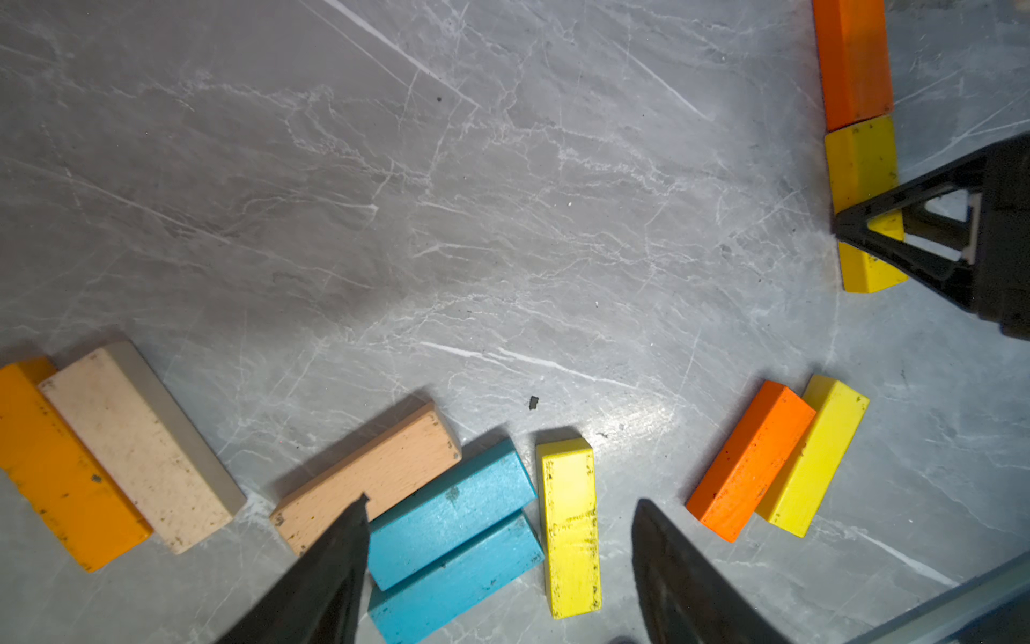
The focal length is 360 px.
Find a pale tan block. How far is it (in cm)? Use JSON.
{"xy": [140, 446], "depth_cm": 15.6}
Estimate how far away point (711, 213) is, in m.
0.205
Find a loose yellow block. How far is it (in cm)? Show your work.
Position in the image: (572, 530)
Edges: (564, 440), (574, 615)
Size in the image = sqrt((574 - 564)**2 + (615 - 440)**2) = 175 px
Real size ~ 9.4 cm
Distance from the camera = focal length * real size / size in the image = 360 * 9.4 / 175 = 19.3 cm
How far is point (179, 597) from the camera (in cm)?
17.8
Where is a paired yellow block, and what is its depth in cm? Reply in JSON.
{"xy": [813, 454], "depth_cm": 21.7}
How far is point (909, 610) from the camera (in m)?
0.263
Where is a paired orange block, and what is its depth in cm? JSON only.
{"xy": [750, 460], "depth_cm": 21.1}
